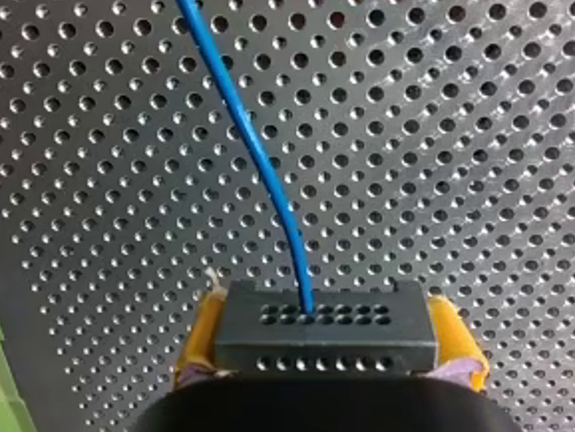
Depth estimate for the point at x=190, y=259, please. I need it in inches. Digits only. -> 15.7
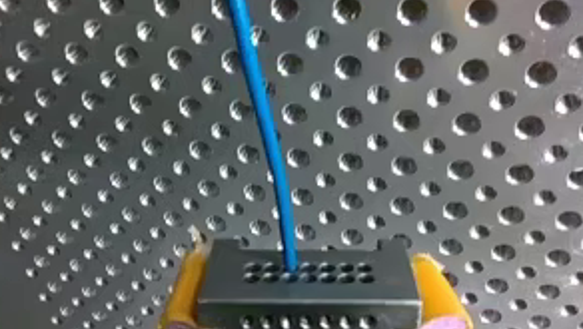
Depth estimate for the point at x=554, y=132, please. I need it in inches. Digits only. -> 7.9
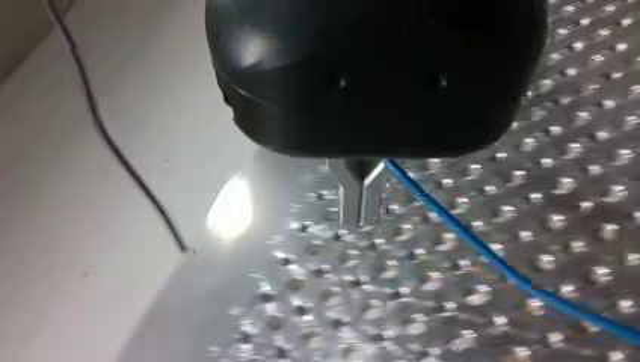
Depth estimate for the point at x=231, y=284, please. I need it in inches. Digits only. -> 9.2
